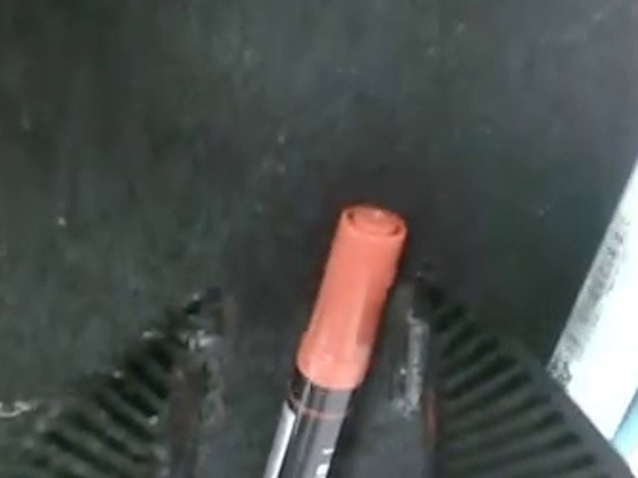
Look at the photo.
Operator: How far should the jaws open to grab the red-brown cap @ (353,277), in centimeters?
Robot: 1.0 centimeters
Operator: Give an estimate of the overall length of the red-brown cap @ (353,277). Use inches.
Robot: Approximately 1.1 inches.
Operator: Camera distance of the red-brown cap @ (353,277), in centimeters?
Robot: 12.3 centimeters.
